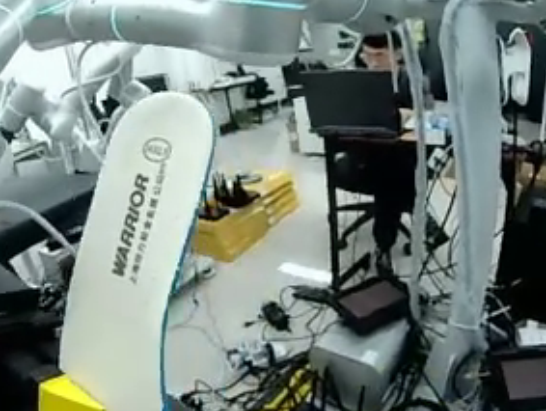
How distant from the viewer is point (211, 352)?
1573 millimetres

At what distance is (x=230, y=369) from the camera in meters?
1.47

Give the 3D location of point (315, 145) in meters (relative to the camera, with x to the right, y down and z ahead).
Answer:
(0.461, -0.646, 4.341)

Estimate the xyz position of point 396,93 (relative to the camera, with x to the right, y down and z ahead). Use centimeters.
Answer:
(43.0, -39.4, 133.2)

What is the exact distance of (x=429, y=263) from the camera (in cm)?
137.5

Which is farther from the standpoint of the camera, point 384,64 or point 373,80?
point 384,64

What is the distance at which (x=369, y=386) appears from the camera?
1004 millimetres

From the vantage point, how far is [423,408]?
3.375ft

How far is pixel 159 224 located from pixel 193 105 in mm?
59

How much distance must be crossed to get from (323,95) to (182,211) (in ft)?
4.58

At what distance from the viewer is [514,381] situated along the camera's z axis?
2.666 feet

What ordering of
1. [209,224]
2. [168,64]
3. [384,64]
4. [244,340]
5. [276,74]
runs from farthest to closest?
[276,74], [168,64], [209,224], [244,340], [384,64]

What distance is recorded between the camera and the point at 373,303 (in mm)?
1172

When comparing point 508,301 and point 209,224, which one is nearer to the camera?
point 508,301

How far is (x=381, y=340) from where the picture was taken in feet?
3.52

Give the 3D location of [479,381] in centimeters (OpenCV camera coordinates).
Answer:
(59.3, 44.4, 95.1)

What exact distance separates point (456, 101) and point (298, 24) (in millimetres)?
404

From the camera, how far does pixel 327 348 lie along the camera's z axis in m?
1.07

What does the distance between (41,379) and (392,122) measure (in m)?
1.39

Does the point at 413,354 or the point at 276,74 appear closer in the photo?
the point at 413,354

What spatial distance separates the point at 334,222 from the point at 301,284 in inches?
16.65

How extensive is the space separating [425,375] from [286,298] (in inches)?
35.24

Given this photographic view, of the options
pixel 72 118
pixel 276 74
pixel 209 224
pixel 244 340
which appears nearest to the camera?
pixel 72 118
